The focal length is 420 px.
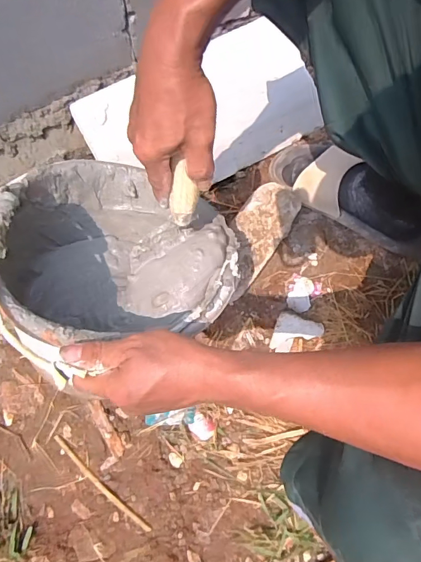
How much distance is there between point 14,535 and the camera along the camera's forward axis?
21.73 inches

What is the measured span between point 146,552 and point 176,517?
0.059 m

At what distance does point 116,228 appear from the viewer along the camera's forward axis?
576 millimetres

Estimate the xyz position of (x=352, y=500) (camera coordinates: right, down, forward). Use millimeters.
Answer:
(93, 144, 277)

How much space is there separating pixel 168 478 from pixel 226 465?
0.275 feet

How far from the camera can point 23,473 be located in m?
0.583

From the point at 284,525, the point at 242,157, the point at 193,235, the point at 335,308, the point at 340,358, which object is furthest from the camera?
the point at 242,157

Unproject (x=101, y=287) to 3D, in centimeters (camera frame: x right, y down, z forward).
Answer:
(-13.7, 0.8, 51.8)

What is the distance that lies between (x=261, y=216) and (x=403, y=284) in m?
0.246

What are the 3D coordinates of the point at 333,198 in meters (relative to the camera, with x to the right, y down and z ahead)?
(0.182, -0.123, 0.621)

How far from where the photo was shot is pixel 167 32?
11.16 inches

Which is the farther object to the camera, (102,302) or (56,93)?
(56,93)

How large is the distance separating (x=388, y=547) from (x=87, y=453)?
44.5 centimetres

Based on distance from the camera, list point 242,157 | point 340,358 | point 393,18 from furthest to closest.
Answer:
point 242,157 → point 393,18 → point 340,358

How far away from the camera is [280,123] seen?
708 mm

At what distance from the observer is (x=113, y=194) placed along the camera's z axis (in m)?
0.548

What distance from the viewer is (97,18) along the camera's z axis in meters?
0.568

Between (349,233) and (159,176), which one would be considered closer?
(159,176)

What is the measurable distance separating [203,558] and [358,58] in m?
0.613

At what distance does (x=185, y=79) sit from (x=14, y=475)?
568 millimetres

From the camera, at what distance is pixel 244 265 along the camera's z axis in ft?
1.910

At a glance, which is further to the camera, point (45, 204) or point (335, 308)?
point (335, 308)

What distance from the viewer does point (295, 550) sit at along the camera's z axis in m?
0.553
